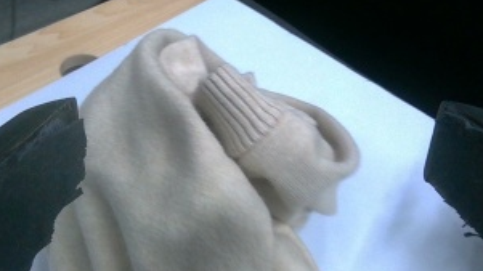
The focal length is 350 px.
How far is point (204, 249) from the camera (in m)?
0.16
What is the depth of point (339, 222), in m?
0.32
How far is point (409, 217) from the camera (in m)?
0.34
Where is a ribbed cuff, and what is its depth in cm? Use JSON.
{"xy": [241, 113], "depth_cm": 17.8}
